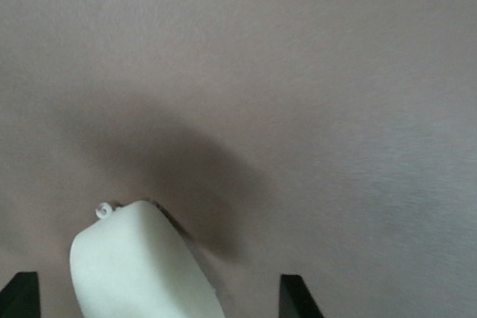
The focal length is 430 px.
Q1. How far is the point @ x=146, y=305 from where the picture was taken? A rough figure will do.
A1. approximately 14 cm

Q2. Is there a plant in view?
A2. No, there is no plant in view.

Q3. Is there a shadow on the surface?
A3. Yes, a dark, soft shadow falls on the surface.

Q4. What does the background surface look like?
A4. A plain, greyish-brown surface.

